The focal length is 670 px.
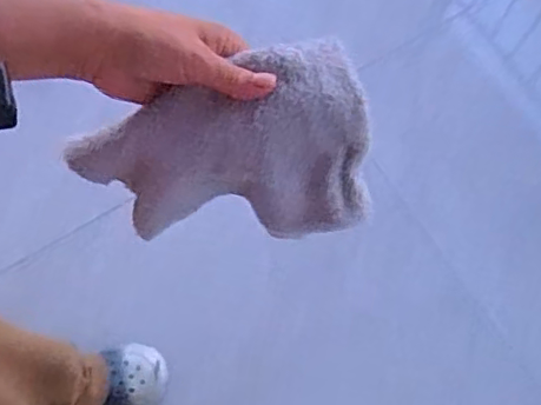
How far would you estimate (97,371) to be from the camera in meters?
1.134

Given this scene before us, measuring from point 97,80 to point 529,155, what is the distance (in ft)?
7.778

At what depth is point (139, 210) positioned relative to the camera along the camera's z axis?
1.603 ft

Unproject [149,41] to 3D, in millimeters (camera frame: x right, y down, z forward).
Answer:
(-70, -93, 386)

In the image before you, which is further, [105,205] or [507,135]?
[507,135]

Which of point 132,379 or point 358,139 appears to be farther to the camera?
point 132,379

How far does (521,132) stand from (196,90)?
237.8cm

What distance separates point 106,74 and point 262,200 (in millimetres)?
123

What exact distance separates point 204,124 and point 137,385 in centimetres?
84.5

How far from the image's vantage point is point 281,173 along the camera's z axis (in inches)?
16.47

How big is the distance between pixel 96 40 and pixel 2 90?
0.062 metres

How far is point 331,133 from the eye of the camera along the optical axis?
0.414 meters

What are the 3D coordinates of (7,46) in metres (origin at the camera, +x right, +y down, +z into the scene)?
(-0.153, -0.091, 0.390)

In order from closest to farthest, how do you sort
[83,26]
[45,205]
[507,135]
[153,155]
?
[83,26]
[153,155]
[45,205]
[507,135]

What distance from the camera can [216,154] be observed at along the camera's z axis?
41.9 cm

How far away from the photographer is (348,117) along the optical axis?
0.412 m

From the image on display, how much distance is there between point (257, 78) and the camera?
401 millimetres

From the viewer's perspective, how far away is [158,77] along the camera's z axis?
401mm

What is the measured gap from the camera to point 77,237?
1.321 meters

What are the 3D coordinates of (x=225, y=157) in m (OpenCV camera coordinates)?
(-0.028, -0.028, 0.418)

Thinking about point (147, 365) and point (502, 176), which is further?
point (502, 176)

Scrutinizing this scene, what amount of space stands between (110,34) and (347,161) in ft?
0.531

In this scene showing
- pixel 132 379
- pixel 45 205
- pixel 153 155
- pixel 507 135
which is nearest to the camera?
pixel 153 155
